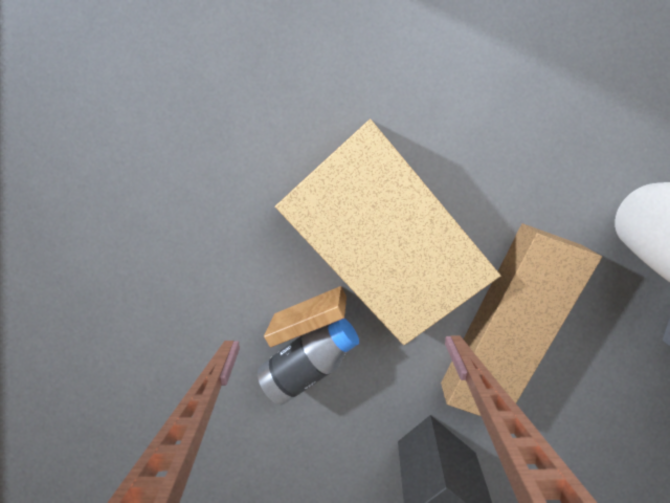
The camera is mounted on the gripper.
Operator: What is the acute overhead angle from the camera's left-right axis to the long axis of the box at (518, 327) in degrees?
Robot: 71
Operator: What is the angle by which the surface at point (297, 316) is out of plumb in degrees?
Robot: 1
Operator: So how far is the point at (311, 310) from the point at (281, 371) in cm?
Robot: 6.6
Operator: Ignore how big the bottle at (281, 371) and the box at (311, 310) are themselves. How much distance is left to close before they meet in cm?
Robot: 0.9
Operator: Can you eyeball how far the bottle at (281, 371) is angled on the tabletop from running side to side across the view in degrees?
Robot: 40
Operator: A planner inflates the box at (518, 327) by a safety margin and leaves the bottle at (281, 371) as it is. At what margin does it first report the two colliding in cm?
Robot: 9.8
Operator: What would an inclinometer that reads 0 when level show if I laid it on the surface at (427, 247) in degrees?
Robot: 0
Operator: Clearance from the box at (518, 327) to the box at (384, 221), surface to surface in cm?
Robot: 1.8
